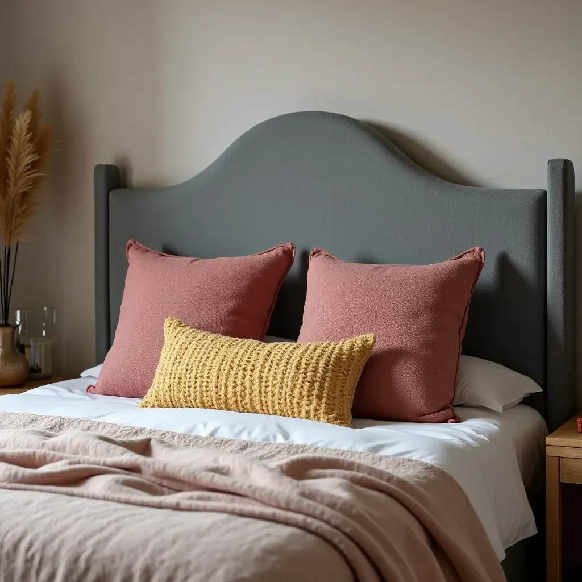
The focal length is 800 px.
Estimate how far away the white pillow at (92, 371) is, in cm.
276.2
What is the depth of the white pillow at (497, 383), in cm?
220.1
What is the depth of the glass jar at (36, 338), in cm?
312.3
